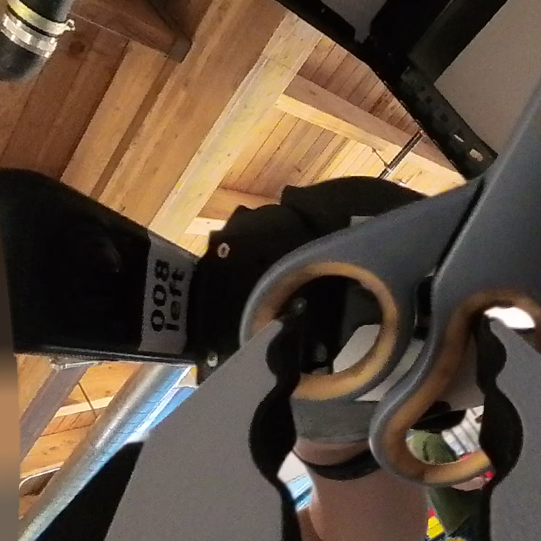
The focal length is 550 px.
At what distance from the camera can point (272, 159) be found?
3745 mm

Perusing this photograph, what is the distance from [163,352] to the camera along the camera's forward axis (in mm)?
201

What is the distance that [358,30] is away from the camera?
661 millimetres

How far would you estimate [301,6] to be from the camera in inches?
22.08

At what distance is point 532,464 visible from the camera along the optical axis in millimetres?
75
